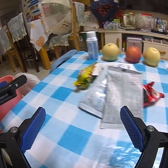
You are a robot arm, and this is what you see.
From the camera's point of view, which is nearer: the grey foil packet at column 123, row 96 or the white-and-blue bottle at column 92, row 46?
The grey foil packet is closer.
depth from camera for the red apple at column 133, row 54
39.2 centimeters, roughly.
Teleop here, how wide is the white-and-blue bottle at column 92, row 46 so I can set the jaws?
The white-and-blue bottle at column 92, row 46: about 5.0 centimeters.
